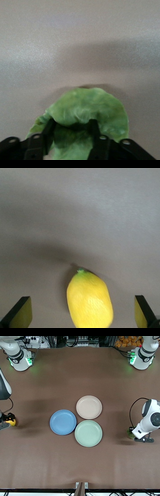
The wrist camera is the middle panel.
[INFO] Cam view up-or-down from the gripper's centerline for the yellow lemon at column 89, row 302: down
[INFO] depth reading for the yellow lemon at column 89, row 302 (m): 0.216
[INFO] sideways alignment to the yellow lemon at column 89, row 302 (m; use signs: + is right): 0.005
